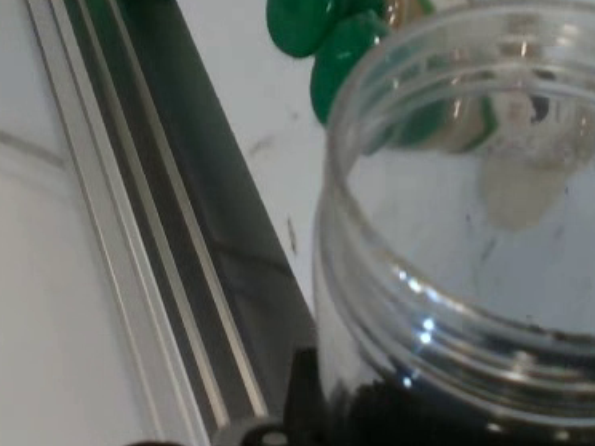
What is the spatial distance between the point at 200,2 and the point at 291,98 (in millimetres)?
105

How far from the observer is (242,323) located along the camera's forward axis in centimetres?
59.6

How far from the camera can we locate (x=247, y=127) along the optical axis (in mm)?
502

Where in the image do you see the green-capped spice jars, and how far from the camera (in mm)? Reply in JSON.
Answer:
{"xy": [331, 19], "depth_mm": 300}

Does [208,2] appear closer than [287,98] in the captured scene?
No

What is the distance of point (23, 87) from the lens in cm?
73.8

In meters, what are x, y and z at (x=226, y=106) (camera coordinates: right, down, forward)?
(-0.038, -0.063, 0.516)

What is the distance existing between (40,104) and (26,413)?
0.867ft

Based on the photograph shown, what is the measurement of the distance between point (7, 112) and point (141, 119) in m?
0.11

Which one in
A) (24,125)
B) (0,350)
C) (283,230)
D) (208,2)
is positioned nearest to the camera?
(283,230)

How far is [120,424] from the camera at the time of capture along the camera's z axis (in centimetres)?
59.3

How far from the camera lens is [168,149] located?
663 millimetres

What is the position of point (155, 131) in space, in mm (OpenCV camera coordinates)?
(-98, -64, 671)

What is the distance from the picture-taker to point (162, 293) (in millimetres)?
581

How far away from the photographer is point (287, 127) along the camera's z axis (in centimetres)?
47.7

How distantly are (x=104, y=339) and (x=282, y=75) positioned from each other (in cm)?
24.1

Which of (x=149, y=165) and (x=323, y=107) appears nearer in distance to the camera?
(x=323, y=107)

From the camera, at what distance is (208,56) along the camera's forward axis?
0.53 meters
